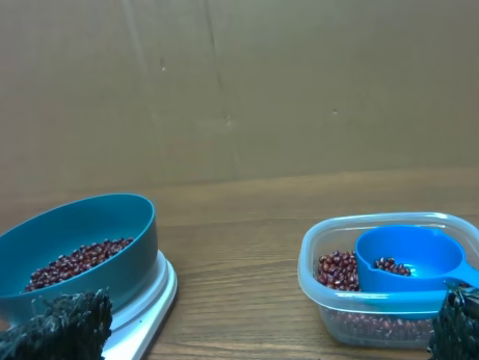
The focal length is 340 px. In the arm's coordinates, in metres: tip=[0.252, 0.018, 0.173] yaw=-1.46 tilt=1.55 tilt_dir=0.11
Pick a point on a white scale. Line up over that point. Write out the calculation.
White scale: pixel (139, 317)
Going straight down, the gripper lands: below the picture
Offset right in the picture ≈ -0.155 m
Offset up in the picture ≈ 0.164 m
Picture right, in the arm's axes = (cos(yaw), sin(yaw)) = (cos(-1.46), sin(-1.46)) = (0.111, -0.994)
Picture up, in the arm's axes = (-sin(yaw), cos(yaw)) = (0.994, 0.111)
Move = offset right × picture right + offset up × picture up = -0.155 × (0.111, -0.994) + 0.164 × (0.994, 0.111) = (0.146, 0.172) m
Target = tip + move = (0.252, 0.018) + (0.146, 0.172) = (0.398, 0.190) m
Length of the move = √(0.146² + 0.172²) = 0.226 m
Lined up before the move (within 0.02 m)? 0.226 ≥ 0.02, so no
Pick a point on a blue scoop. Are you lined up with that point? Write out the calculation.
Blue scoop: pixel (421, 248)
Going straight down, the gripper lands: below the picture
Offset right in the picture ≈ 0.120 m
Offset up in the picture ≈ 0.191 m
Picture right, in the arm's axes = (cos(yaw), sin(yaw)) = (cos(-1.46), sin(-1.46)) = (0.111, -0.994)
Picture up, in the arm's axes = (-sin(yaw), cos(yaw)) = (0.994, 0.111)
Move = offset right × picture right + offset up × picture up = 0.120 × (0.111, -0.994) + 0.191 × (0.994, 0.111) = (0.203, -0.098) m
Target = tip + move = (0.252, 0.018) + (0.203, -0.098) = (0.455, -0.080) m
Length of the move = √(0.203² + (-0.098)²) = 0.225 m
Lined up (within 0.02 m)? 0.225 ≥ 0.02, so no
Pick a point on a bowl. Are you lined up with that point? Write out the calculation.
Bowl: pixel (100, 217)
Going straight down, the gripper lands: below the picture
Offset right in the picture ≈ -0.228 m
Offset up in the picture ≈ 0.272 m
Picture right, in the arm's axes = (cos(yaw), sin(yaw)) = (cos(-1.46), sin(-1.46)) = (0.111, -0.994)
Picture up, in the arm's axes = (-sin(yaw), cos(yaw)) = (0.994, 0.111)
Move = offset right × picture right + offset up × picture up = -0.228 × (0.111, -0.994) + 0.272 × (0.994, 0.111) = (0.245, 0.257) m
Target = tip + move = (0.252, 0.018) + (0.245, 0.257) = (0.497, 0.275) m
Length of the move = √(0.245² + 0.257²) = 0.355 m
Lined up (within 0.02 m)? 0.355 ≥ 0.02, so no
